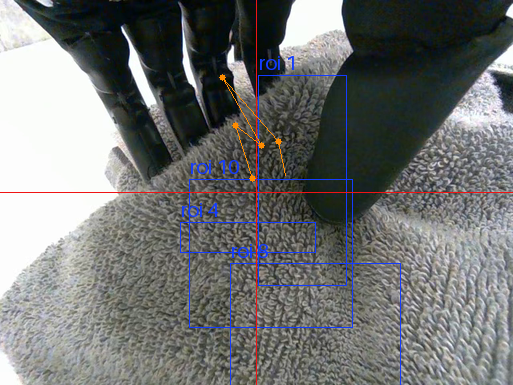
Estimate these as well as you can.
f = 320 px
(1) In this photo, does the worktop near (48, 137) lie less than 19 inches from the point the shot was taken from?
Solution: yes
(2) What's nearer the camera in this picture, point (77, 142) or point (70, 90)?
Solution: point (77, 142)
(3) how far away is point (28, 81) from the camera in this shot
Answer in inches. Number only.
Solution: 18
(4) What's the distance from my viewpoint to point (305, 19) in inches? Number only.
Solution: 22
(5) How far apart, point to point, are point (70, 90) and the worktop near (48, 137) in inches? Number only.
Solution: 4
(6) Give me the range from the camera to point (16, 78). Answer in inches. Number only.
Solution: 19
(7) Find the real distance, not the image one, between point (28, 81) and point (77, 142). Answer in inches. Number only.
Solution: 7
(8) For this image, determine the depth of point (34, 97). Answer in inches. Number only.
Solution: 17
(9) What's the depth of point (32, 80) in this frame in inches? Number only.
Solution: 18
